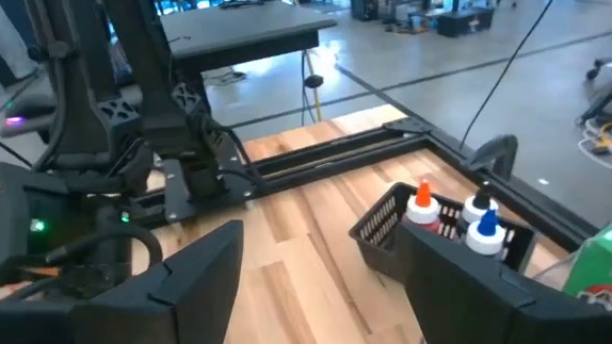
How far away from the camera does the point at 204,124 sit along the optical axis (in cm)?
42.4

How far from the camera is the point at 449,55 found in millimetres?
3450

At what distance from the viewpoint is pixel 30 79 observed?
156.39 inches

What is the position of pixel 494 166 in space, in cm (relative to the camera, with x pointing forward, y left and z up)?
(52.1, -27.9, 0.8)

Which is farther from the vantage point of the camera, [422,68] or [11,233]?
[422,68]

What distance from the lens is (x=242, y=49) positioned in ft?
2.637

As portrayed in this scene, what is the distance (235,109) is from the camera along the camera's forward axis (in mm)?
2810

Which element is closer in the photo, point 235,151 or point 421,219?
point 421,219

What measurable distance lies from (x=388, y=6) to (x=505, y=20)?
1.419 meters

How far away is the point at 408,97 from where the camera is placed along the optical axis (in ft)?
9.154

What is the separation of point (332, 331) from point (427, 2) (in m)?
4.821

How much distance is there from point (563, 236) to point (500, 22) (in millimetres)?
4640

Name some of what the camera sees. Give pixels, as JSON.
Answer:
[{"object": "black basket", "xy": [380, 245]}]

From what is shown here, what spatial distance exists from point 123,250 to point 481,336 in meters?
0.286

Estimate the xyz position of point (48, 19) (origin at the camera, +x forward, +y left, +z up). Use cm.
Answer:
(25.3, 19.4, 11.5)

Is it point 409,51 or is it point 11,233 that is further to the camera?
point 409,51

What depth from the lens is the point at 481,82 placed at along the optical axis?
2874 millimetres

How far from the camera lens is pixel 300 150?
586mm
